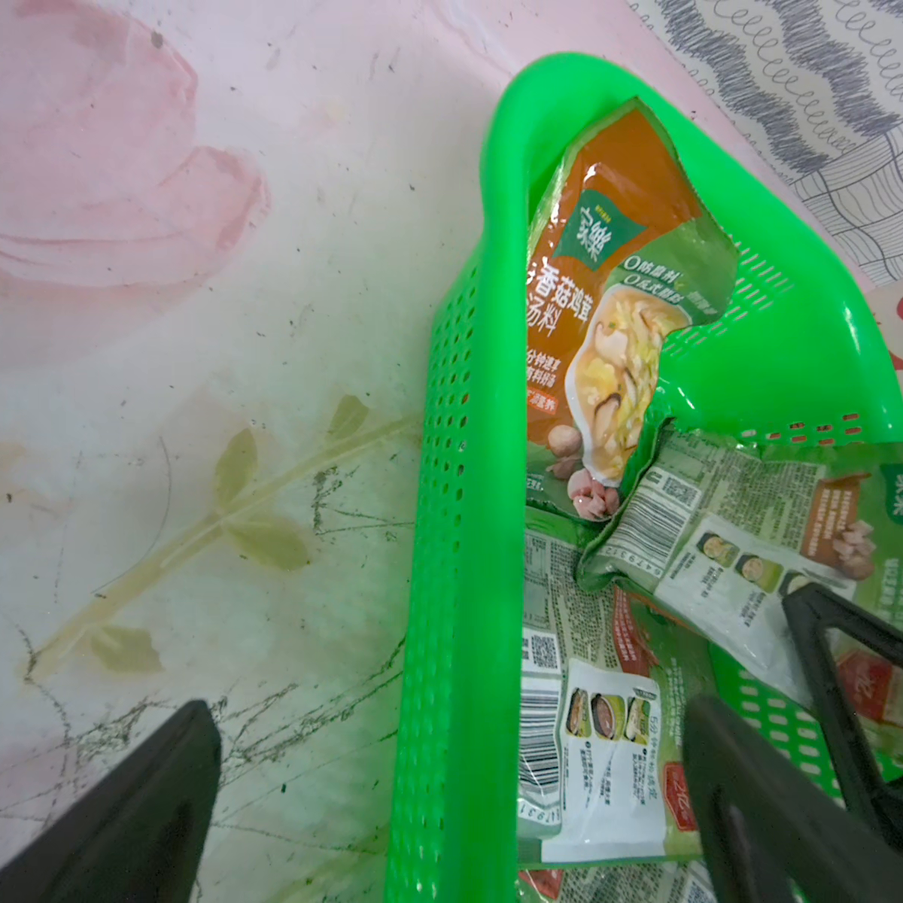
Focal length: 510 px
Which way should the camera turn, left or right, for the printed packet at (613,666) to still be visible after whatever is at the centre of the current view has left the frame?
right
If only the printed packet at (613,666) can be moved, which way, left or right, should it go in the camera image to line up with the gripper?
left
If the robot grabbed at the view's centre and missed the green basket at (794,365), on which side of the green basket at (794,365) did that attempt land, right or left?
left
